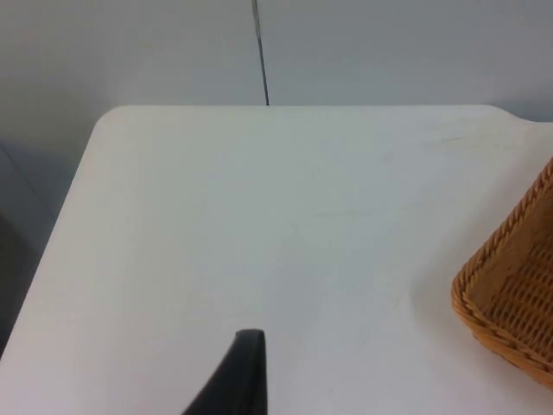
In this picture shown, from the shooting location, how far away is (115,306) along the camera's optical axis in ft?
1.69

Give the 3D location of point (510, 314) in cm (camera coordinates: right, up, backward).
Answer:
(20.4, -8.6, -47.3)

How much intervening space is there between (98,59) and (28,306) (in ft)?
0.96

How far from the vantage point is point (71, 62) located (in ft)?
2.08

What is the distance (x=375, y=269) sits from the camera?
522 mm

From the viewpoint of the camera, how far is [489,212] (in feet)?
1.82

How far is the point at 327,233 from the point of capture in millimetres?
551

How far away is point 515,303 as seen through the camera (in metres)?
0.48

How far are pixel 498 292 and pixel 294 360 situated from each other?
0.20 metres

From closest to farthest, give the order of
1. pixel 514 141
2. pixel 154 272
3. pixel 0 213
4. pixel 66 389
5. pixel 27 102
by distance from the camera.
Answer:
pixel 66 389, pixel 154 272, pixel 514 141, pixel 27 102, pixel 0 213

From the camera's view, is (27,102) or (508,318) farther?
(27,102)

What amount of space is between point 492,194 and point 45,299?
471mm

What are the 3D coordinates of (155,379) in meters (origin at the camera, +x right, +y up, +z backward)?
(-0.109, -0.143, -0.467)

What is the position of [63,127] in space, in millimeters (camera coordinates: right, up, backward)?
(-295, 122, -729)

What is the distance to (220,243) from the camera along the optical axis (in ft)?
1.81

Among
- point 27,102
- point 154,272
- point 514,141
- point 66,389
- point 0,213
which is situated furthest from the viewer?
point 0,213

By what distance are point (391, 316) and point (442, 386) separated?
2.87 inches

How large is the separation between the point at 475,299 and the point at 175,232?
30.3cm

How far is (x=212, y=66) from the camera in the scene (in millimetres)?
624

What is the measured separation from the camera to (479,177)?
0.58 m

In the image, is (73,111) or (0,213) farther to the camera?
(0,213)

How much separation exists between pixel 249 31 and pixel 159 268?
0.27 meters
